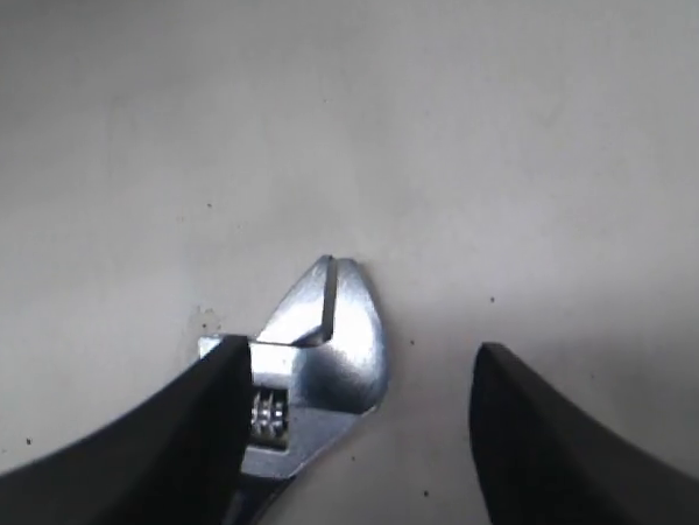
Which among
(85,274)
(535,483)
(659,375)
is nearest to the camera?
(535,483)

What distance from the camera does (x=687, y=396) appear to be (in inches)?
5.28

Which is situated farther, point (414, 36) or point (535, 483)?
point (414, 36)

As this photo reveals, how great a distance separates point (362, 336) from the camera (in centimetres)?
14.8

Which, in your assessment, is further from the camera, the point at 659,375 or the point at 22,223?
the point at 22,223

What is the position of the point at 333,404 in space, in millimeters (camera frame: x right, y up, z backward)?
(-4, -36, -148)

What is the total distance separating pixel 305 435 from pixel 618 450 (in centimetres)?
8.7

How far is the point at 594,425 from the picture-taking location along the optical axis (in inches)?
3.37

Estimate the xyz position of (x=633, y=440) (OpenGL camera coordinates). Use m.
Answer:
(0.065, -0.041, -0.136)

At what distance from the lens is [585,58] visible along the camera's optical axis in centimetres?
14.3

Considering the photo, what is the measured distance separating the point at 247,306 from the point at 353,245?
3.4cm

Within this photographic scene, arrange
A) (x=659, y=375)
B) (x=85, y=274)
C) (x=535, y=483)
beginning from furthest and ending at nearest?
(x=85, y=274)
(x=659, y=375)
(x=535, y=483)

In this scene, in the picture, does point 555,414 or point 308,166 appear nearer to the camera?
point 555,414

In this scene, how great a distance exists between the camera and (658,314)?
0.136 metres

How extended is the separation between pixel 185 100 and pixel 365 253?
7.1 centimetres

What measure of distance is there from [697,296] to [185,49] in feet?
0.497

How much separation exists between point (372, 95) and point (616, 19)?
0.064 metres

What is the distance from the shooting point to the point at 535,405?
9.0cm

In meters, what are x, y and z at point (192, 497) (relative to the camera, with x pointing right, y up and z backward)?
(-0.022, -0.033, -0.084)

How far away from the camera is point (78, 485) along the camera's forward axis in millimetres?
64

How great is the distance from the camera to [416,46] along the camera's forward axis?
153mm

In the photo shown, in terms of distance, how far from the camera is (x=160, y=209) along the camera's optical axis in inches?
6.60
